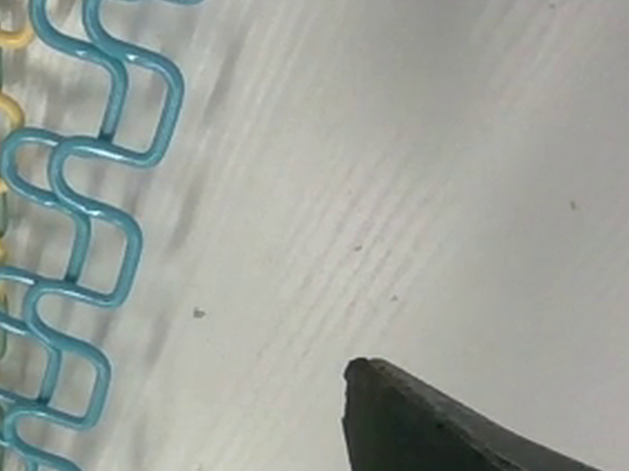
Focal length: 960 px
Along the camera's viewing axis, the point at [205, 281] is 12.4 in out.
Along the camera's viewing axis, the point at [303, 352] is 12.8 in out.
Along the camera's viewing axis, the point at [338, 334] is 12.6 in out.
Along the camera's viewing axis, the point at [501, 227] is 11.8 in out.
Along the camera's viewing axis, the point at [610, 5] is 10.7 in out.
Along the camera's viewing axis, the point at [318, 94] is 11.2 in out.
